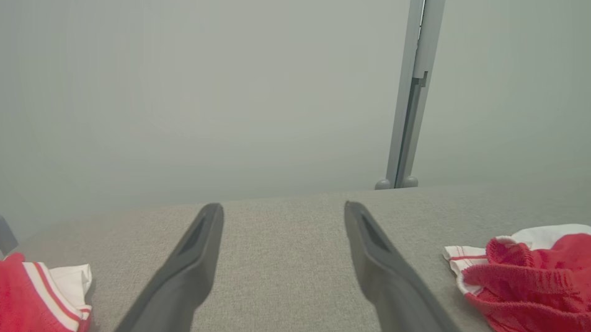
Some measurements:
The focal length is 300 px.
[INFO] the shorts @ 574,300 z distance from camera: 8.0 in
[INFO] pixel 340,165 or pixel 350,29 farther away: pixel 340,165
[INFO] depth to pixel 543,140: 31.9 in
[INFO] range the shorts @ 574,300 to pixel 543,140: 30.6 in
[INFO] deeper object, pixel 542,266 vs pixel 547,114: pixel 547,114
[INFO] camera range to pixel 449,69: 28.0 in
